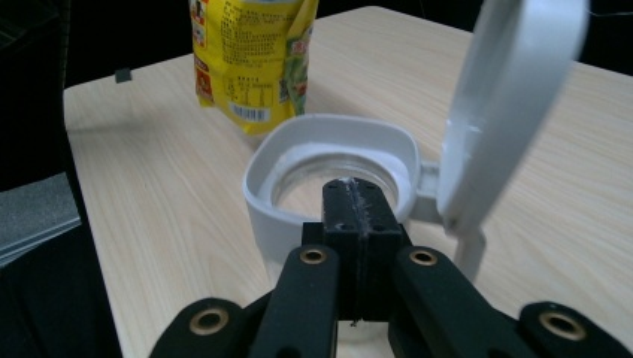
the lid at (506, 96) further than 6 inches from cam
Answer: No.
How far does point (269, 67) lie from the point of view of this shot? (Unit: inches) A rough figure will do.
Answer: ~10 inches.
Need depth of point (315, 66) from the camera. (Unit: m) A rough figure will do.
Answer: ~0.47 metres.
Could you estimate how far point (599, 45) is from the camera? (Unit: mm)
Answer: ~1217 millimetres.
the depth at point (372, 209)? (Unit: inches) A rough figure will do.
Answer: ~3 inches.
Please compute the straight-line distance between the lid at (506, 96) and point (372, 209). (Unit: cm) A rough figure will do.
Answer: ~4 centimetres.
